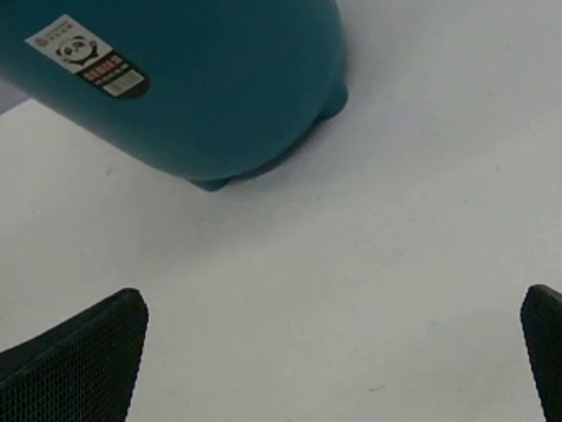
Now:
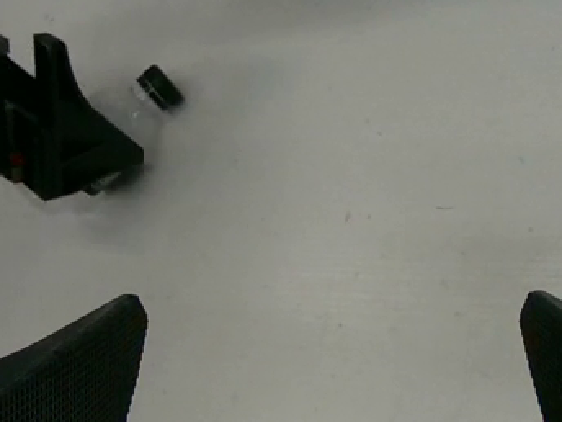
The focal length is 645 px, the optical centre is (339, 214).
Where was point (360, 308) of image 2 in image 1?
out of view
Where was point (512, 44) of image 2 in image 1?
[398, 223]
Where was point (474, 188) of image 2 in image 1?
[399, 362]
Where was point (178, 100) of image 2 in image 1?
hidden
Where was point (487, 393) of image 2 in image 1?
out of view
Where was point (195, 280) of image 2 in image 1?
out of view
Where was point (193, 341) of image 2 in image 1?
out of view
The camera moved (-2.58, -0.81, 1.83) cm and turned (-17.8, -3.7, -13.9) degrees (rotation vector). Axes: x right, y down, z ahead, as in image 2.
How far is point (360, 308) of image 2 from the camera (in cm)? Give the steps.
Match in image 1: out of view, so can't triangulate
Estimated depth ≈ 38.9 cm
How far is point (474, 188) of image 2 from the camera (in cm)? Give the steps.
Match in image 1: (399, 362)
Lens distortion: small
With the camera's turn undone = (399, 362) rotated by (17.8, 3.7, 13.9) degrees = (427, 176)
Parallax in x = 427 − 474 = -47 px
Pixels from centre = 427 − 339 = 88 px
Depth = (focal length × move right − pixels from centre × move ahead) / parallax = (645 × (-2.58) − 88 × 1.83) / (-47) = (-1664.1 − 161.04) / (-47) = -1825.14 / (-47) = 38.8 cm
